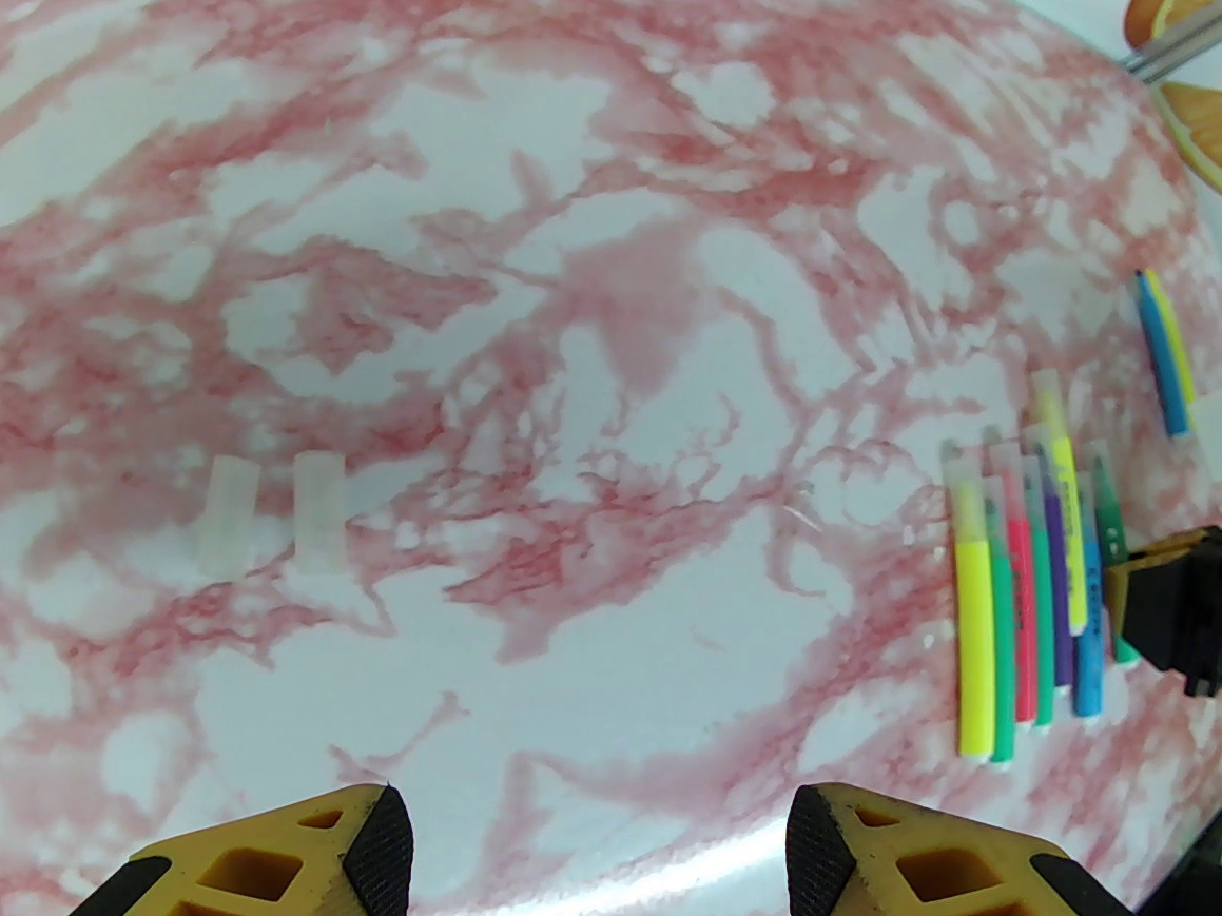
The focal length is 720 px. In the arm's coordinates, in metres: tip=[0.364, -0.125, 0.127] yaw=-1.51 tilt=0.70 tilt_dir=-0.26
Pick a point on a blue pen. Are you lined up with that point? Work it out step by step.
Blue pen: at (1089, 675)
Where the gripper would land if it went straight down: (454, 694)
Offset right in the picture ≈ 0.303 m
Offset up in the picture ≈ -0.022 m (measured in the arm's xy plane; from this camera angle, the point appears above the landing spot)
Picture right, in the arm's axes = (cos(yaw), sin(yaw)) = (cos(-1.51), sin(-1.51)) = (0.061, -0.998)
Picture up, in the arm's axes = (-sin(yaw), cos(yaw)) = (0.998, 0.061)
Move = offset right * picture right + offset up * picture up = 0.303 * (0.061, -0.998) + (-0.022) * (0.998, 0.061) = (-0.003, -0.304) m
Target = tip + move = (0.364, -0.125) + (-0.003, -0.304) = (0.361, -0.429) m
Length of the move = sqrt((-0.003)^2 + (-0.304)^2) = 0.304 m
Lined up (within 0.02 m)? 0.304 >= 0.02, so no
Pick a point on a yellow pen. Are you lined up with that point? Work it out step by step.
Yellow pen: at (1047, 378)
Where the gripper would land if it went straight down: (454, 694)
Offset right in the picture ≈ 0.279 m
Offset up in the picture ≈ 0.129 m
Picture right, in the arm's axes = (cos(yaw), sin(yaw)) = (cos(-1.51), sin(-1.51)) = (0.061, -0.998)
Picture up, in the arm's axes = (-sin(yaw), cos(yaw)) = (0.998, 0.061)
Move = offset right * picture right + offset up * picture up = 0.279 * (0.061, -0.998) + 0.129 * (0.998, 0.061) = (0.146, -0.271) m
Target = tip + move = (0.364, -0.125) + (0.146, -0.271) = (0.510, -0.396) m
Length of the move = sqrt(0.146^2 + (-0.271)^2) = 0.308 m
Lined up (within 0.02 m)? 0.308 >= 0.02, so no
